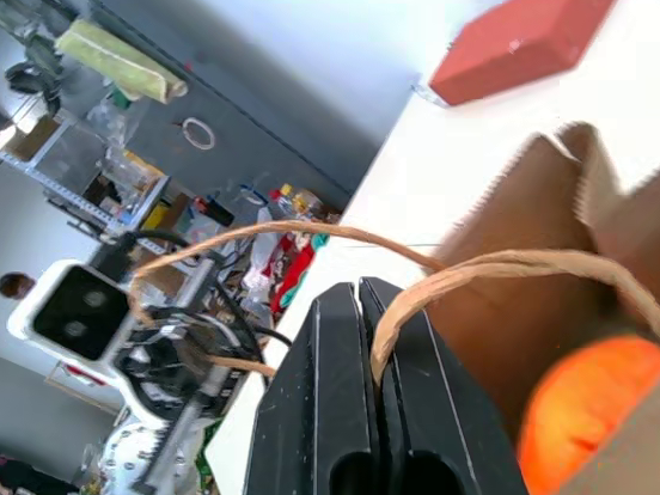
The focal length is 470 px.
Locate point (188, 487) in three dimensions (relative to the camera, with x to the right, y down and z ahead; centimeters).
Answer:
(-9.4, 16.0, 30.9)

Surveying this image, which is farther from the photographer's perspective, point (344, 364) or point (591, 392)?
point (591, 392)

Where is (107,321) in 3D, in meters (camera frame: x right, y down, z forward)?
(-0.114, 0.038, 0.237)

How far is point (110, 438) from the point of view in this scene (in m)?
0.297

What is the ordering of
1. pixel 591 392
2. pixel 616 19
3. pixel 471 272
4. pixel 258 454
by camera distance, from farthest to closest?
pixel 616 19, pixel 591 392, pixel 471 272, pixel 258 454

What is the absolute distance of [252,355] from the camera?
238mm

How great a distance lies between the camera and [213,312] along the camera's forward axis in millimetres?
253

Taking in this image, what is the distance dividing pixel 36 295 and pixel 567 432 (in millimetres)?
253

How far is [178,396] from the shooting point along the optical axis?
0.233 m

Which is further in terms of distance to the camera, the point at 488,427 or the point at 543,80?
the point at 543,80

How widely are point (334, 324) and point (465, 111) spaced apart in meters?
0.655

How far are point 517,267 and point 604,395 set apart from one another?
5.79 inches

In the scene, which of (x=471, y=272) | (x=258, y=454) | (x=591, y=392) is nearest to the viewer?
(x=258, y=454)

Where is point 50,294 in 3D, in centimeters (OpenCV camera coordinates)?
(-13.7, 2.3, 22.7)

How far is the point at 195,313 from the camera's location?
0.237 meters

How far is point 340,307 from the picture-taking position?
0.261 ft

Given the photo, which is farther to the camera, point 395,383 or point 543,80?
point 543,80

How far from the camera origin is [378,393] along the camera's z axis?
6.6cm

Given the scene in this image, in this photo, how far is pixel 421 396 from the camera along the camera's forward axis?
62 mm

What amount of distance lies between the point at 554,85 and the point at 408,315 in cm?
52.7

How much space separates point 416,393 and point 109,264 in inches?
8.76

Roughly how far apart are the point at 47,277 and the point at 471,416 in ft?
0.776

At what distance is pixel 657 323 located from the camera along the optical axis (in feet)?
0.472
